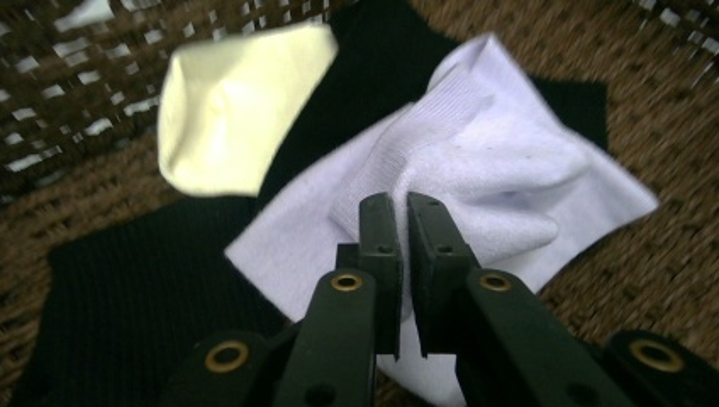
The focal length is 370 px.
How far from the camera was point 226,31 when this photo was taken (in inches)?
6.42

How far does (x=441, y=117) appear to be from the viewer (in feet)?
0.367

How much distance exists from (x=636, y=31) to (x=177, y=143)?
0.244 meters

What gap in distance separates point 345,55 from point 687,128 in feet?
0.566

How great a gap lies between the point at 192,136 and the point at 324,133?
6.0 centimetres

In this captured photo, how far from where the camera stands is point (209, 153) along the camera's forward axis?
158mm

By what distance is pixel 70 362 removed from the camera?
0.131m

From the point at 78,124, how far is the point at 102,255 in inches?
2.39

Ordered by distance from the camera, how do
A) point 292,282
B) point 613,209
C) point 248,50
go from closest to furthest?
1. point 292,282
2. point 613,209
3. point 248,50

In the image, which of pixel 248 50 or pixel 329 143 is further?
pixel 248 50

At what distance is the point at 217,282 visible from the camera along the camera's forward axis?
0.140 metres

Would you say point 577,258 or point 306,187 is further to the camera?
point 577,258

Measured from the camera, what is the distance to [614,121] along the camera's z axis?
0.181 metres

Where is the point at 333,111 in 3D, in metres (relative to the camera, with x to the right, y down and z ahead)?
(-0.010, -0.036, 0.142)

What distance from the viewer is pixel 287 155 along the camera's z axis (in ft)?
0.477

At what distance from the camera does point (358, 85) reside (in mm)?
140

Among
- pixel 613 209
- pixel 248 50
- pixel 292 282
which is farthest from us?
pixel 248 50

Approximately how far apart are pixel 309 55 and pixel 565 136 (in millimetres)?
115

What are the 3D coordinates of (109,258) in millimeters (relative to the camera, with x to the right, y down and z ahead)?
(-97, 21, 141)

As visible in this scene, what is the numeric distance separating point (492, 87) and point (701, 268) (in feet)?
0.401

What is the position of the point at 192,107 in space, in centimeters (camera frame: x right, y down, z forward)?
(-7.3, -4.2, 15.9)

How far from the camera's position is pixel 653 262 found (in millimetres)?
154

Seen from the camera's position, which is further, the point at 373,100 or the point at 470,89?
the point at 373,100
